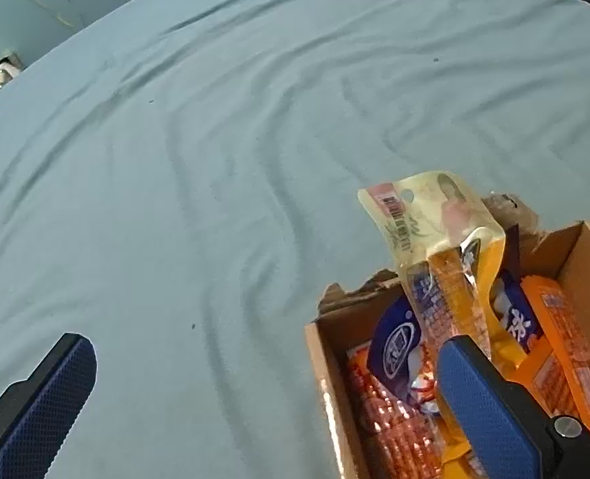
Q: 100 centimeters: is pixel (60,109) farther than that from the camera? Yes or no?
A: no
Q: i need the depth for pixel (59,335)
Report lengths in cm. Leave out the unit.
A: 32.9
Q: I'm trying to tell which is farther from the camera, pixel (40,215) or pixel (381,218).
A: pixel (40,215)
